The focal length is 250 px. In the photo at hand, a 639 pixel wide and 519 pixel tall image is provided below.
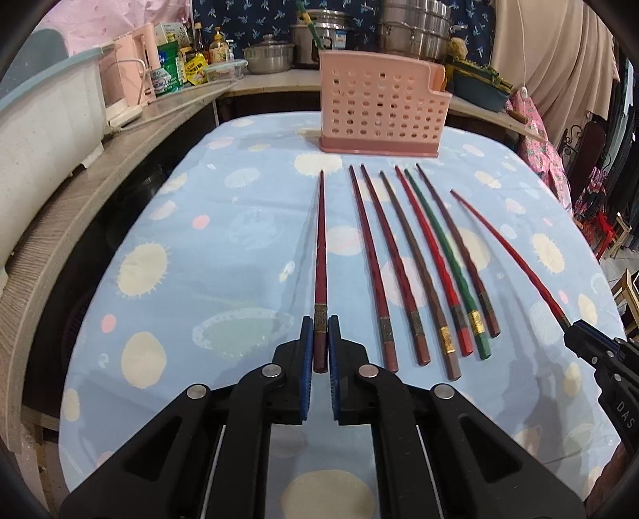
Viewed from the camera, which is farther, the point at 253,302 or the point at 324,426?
the point at 253,302

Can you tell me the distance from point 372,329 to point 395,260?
64mm

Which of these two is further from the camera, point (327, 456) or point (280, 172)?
point (280, 172)

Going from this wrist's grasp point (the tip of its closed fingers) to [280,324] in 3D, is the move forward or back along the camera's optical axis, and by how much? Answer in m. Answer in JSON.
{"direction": "forward", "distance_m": 0.034}

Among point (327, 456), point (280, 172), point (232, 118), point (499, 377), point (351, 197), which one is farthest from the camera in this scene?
point (232, 118)

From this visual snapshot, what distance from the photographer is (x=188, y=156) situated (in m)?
0.33

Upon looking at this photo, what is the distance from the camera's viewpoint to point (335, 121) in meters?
0.29

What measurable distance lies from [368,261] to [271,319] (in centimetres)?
9.0

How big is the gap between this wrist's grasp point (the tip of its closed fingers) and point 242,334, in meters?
0.06

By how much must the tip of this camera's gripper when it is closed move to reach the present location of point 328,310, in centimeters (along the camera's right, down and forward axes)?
(0.6, 0.2, 4.0)

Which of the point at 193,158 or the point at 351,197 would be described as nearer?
the point at 351,197

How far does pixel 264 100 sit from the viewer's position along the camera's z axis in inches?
23.23

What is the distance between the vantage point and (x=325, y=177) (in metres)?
0.28

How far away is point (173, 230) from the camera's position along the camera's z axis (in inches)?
8.69

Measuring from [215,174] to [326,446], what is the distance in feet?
1.02

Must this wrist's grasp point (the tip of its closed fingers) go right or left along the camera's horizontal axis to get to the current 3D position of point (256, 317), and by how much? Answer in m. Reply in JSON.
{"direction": "left", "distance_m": 0.045}

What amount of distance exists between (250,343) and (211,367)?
3.3 centimetres

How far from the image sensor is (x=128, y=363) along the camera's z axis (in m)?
0.13

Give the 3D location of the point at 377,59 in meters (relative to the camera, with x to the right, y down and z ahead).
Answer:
(0.068, -0.236, 0.214)

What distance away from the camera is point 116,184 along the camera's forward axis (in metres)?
0.20

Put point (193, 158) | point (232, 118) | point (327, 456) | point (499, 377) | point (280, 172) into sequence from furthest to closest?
point (232, 118) → point (193, 158) → point (280, 172) → point (499, 377) → point (327, 456)

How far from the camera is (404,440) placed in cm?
4.5

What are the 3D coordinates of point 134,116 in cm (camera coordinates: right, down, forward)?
(-38.6, -29.6, 33.3)

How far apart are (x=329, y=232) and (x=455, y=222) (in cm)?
13.6

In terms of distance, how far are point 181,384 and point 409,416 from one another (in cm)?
14.8

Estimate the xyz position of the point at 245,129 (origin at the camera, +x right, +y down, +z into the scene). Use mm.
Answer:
(-134, -232, 385)

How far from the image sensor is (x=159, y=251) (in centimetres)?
20.4
